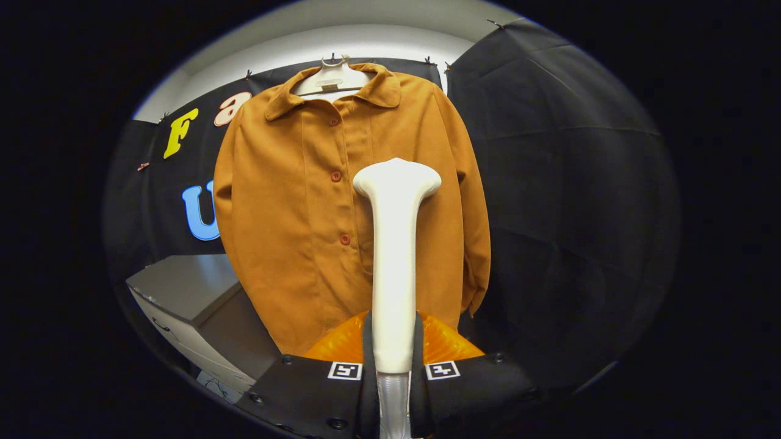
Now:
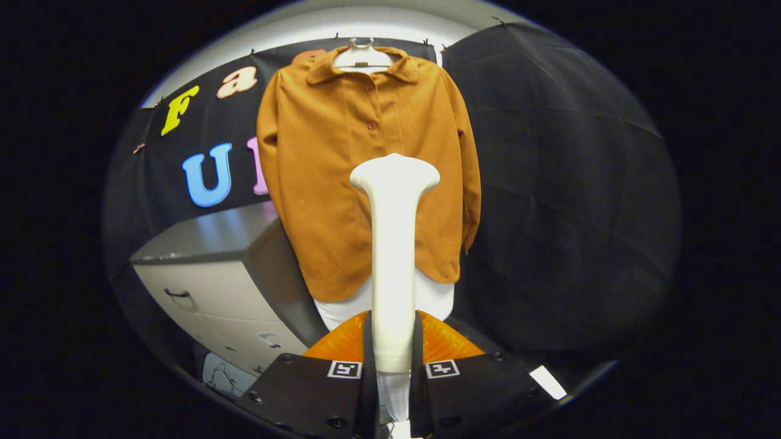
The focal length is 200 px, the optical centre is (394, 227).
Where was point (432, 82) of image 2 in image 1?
[420, 105]
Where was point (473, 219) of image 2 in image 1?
[479, 285]
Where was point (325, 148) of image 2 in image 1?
[280, 206]
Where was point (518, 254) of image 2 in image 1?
[535, 309]
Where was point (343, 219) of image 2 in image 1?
[306, 294]
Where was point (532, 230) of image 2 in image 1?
[552, 283]
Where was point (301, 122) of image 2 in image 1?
[256, 171]
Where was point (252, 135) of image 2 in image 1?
hidden
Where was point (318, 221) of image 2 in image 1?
[277, 293]
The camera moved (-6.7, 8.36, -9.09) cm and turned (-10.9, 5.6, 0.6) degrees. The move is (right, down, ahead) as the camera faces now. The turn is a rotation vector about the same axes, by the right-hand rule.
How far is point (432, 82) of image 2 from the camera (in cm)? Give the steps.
Same point in image 1: (420, 105)
Lens distortion: too large to triangulate
Estimated depth ≈ 31.8 cm
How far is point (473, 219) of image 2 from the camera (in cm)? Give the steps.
Same point in image 1: (479, 285)
Lens distortion: too large to triangulate
Estimated depth ≈ 49.2 cm
